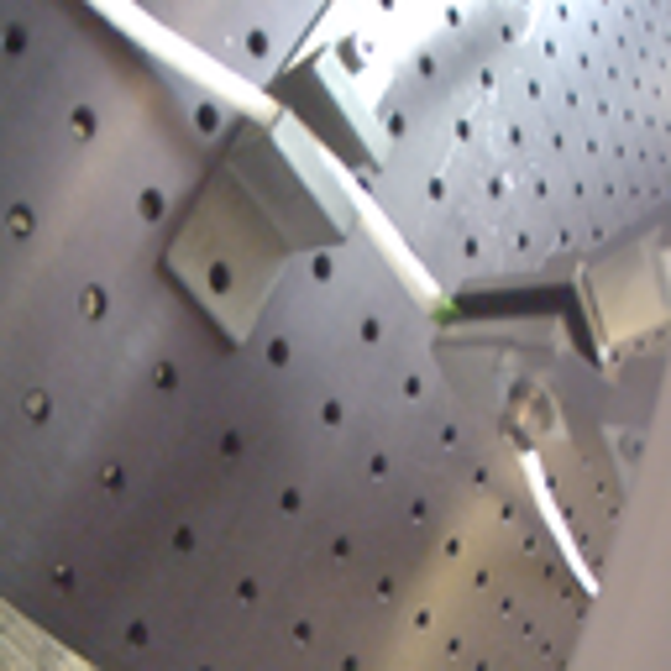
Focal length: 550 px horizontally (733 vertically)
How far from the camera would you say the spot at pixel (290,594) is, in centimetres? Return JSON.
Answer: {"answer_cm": 16.6}
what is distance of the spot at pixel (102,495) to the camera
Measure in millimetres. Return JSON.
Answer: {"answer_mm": 131}
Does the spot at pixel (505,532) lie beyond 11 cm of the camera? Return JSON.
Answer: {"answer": true}
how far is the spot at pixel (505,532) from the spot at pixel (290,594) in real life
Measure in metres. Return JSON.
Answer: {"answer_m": 0.107}
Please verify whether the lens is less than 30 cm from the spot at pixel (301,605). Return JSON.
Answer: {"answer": true}
